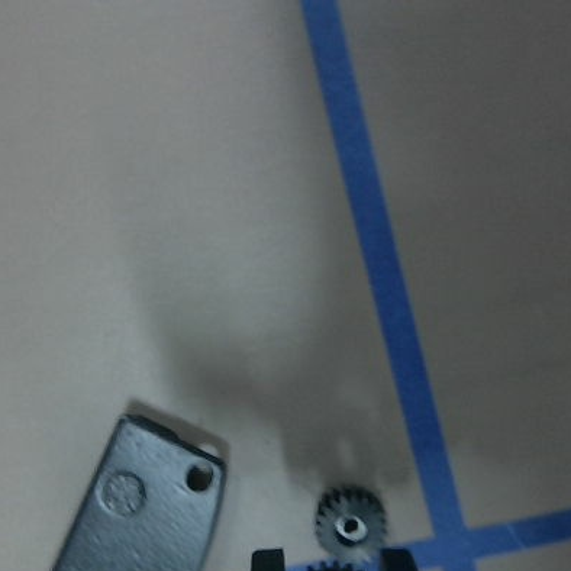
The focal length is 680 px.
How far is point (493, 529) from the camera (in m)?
0.218
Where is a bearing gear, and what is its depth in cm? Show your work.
Position in the image: (351, 513)
Edge pixels: (316, 525), (384, 525)
Size in the image = 384 - 316 = 68 px
Physical size: about 2.1 cm
Depth = focal length * physical size / size in the image = 680 * 2.1 / 68 = 21.0 cm
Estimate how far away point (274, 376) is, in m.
0.213
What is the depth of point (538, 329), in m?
0.206
